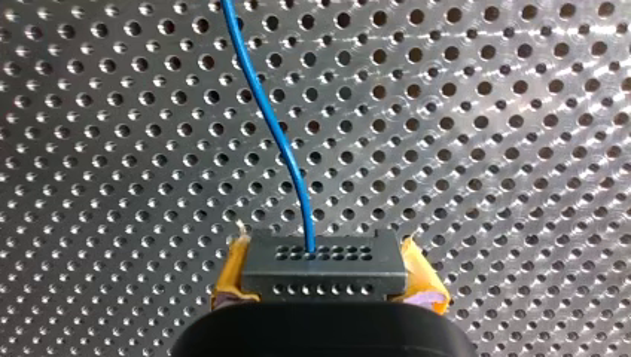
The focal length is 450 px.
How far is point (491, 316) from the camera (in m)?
0.326
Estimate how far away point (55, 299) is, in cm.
34.3
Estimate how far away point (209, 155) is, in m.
0.287
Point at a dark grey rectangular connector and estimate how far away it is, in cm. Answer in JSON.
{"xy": [353, 269], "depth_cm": 12.0}
